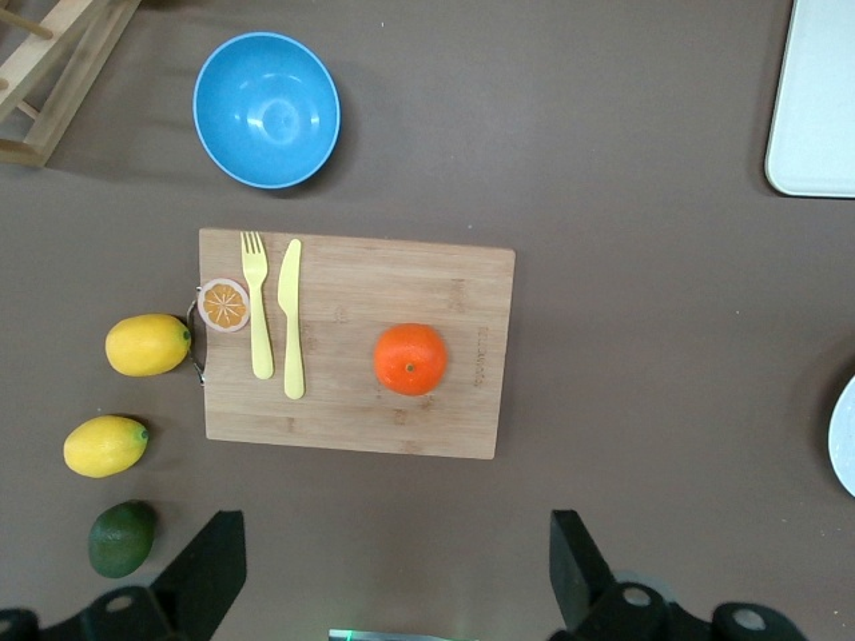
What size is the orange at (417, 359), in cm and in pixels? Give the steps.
Real size ≈ 7.2 cm
Edges: (374, 359), (446, 359)
Size in the image = 446 − 374 = 72 px
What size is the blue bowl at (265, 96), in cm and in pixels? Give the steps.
Real size ≈ 13.6 cm
Edges: (267, 32), (267, 187)
Size in the image = 187 − 32 = 155 px
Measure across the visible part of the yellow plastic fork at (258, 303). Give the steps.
Real size ≈ 15.7 cm
Edges: (251, 233), (266, 378)
Size in the image = √((266 − 251)² + (378 − 233)²) = 146 px
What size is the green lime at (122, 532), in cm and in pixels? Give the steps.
Real size ≈ 8.1 cm
Edges: (122, 504), (122, 576)
Size in the image = 576 − 504 = 72 px
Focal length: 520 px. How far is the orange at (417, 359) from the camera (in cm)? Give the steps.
Depth = focal length × real size ÷ size in the image = 520 × 7.2 ÷ 72 = 52.0 cm
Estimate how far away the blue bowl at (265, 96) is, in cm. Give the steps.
Depth = focal length × real size ÷ size in the image = 520 × 13.6 ÷ 155 = 45.6 cm
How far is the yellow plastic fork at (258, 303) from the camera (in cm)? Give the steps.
Depth = focal length × real size ÷ size in the image = 520 × 15.7 ÷ 146 = 55.9 cm
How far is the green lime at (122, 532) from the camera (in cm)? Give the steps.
Depth = focal length × real size ÷ size in the image = 520 × 8.1 ÷ 72 = 58.5 cm
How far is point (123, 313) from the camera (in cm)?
56.8
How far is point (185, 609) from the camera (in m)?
0.115
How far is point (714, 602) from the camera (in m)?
0.645
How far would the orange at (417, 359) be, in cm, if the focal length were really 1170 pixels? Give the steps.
Depth = focal length × real size ÷ size in the image = 1170 × 7.2 ÷ 72 = 117.0 cm
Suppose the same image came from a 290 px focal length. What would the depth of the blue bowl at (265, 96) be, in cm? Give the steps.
Depth = focal length × real size ÷ size in the image = 290 × 13.6 ÷ 155 = 25.4 cm
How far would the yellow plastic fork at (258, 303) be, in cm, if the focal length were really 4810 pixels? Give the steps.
Depth = focal length × real size ÷ size in the image = 4810 × 15.7 ÷ 146 = 517.2 cm
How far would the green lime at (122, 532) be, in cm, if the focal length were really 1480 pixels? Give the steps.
Depth = focal length × real size ÷ size in the image = 1480 × 8.1 ÷ 72 = 166.5 cm
